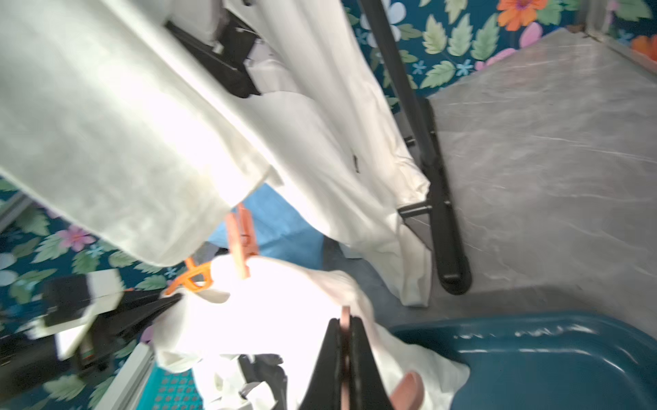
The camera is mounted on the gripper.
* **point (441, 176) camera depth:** 36.0 centimeters.
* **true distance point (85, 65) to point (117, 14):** 3.2 centimeters.
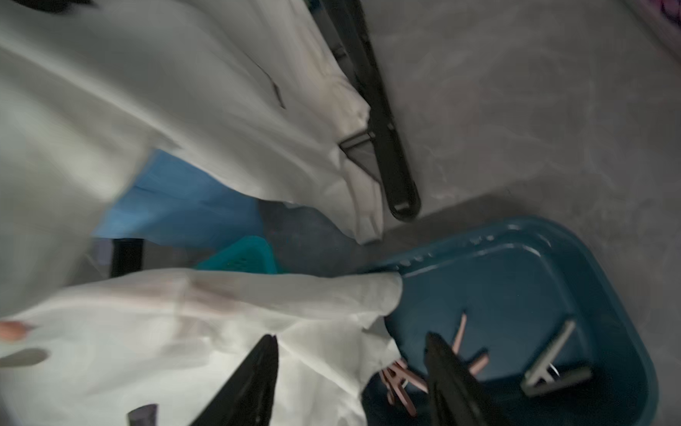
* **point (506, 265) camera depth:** 28.0 centimeters.
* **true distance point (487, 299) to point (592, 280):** 9.1 centimeters.
